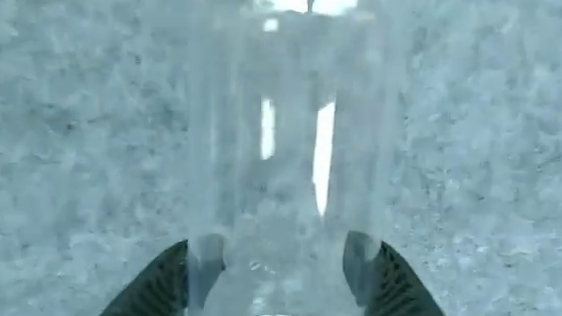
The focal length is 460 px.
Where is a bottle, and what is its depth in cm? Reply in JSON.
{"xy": [298, 52], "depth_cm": 13.4}
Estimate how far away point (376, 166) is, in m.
0.148
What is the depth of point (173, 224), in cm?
14.1
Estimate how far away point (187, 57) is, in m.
0.135
